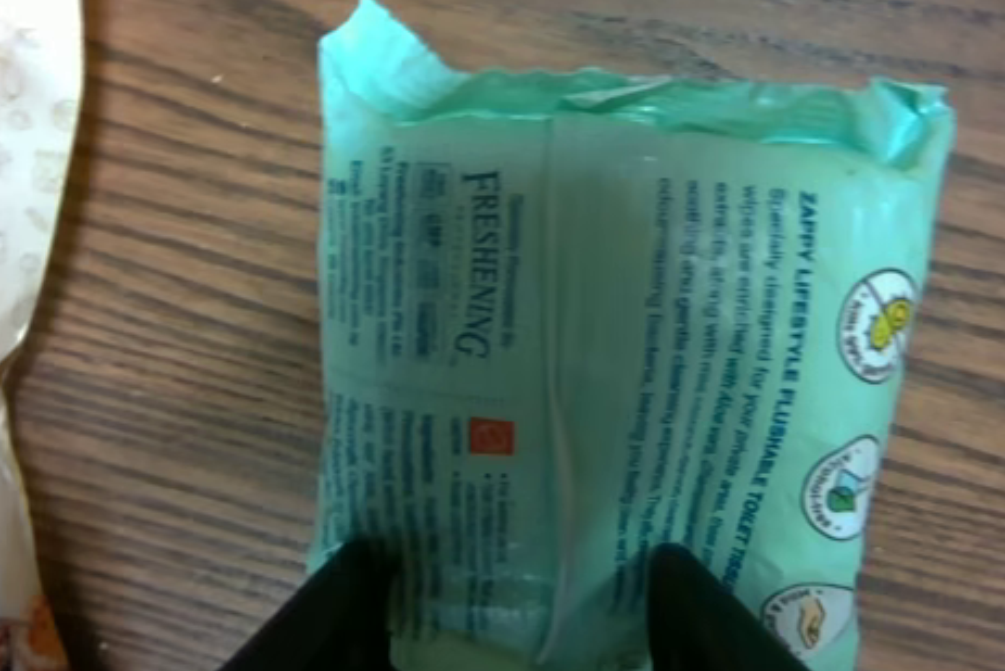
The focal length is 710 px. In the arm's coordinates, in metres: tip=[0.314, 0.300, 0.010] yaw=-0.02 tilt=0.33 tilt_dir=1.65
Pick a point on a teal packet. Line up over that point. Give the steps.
Teal packet: pixel (624, 248)
Spot straight below the gripper: (532, 581)
Error right in the picture ≈ 0.010 m
Error up in the picture ≈ 0.045 m
Picture right, in the arm's axes = (cos(yaw), sin(yaw)) = (cos(-0.02), sin(-0.02)) = (1.000, -0.020)
Picture up, in the arm's axes = (-sin(yaw), cos(yaw)) = (0.020, 1.000)
Move = error right · picture right + error up · picture up = 0.010 · (1.000, -0.020) + 0.045 · (0.020, 1.000) = (0.011, 0.045) m
New position = tip + move = (0.314, 0.300) + (0.011, 0.045) = (0.325, 0.345) m
Distance to move = √(0.011² + 0.045²) = 0.046 m
Lined up to begin with (within 0.02 m)? 0.046 ≥ 0.02, so no
